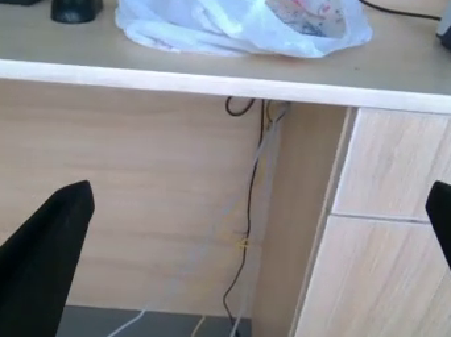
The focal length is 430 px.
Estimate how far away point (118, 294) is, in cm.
123.6
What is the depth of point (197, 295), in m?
1.213
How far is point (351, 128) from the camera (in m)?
0.425
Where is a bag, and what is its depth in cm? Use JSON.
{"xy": [186, 11], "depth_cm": 41.0}
